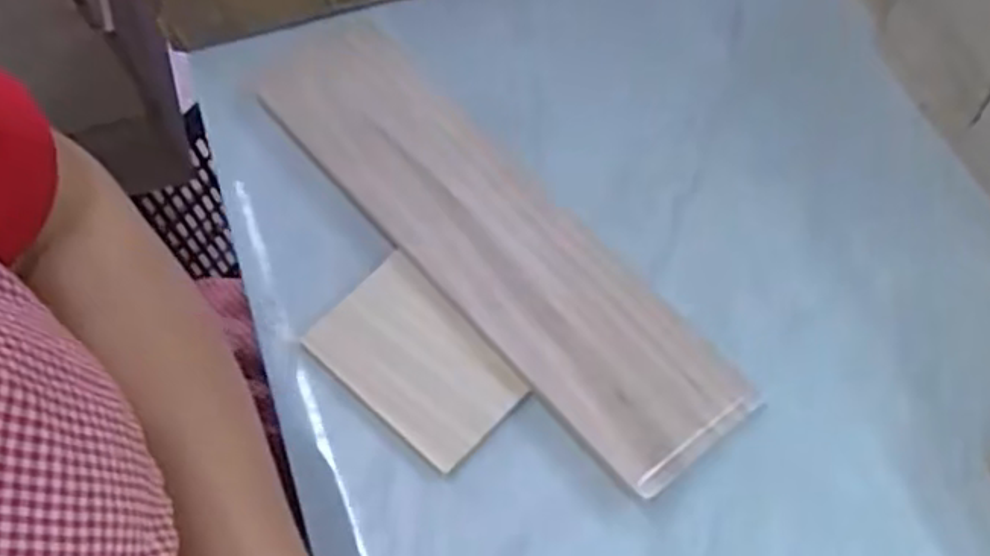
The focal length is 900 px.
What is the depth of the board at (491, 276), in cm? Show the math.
Opposite edges: (300, 45), (706, 450)
Physical size: about 31.6 cm
Size in pixels = sqrt((706 - 300)^2 + (450 - 45)^2) = 573 px
Distance = focal length * physical size / size in pixels = 900 * 31.6 / 573 = 49.6 cm
